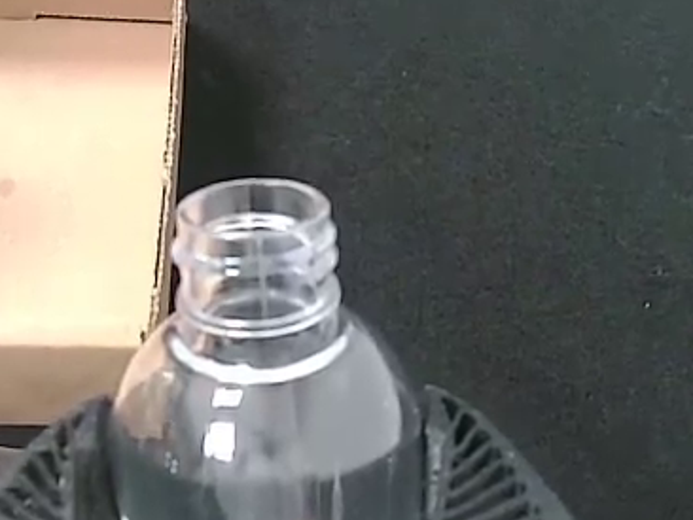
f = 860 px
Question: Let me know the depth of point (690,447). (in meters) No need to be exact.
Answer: roughly 0.23 meters

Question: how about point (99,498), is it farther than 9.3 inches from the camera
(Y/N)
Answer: N

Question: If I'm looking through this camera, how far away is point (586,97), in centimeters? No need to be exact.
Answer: roughly 29 centimeters

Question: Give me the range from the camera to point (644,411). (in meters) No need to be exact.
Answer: roughly 0.24 meters

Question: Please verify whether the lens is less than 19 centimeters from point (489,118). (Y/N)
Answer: N

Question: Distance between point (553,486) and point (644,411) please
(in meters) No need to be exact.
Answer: roughly 0.03 meters

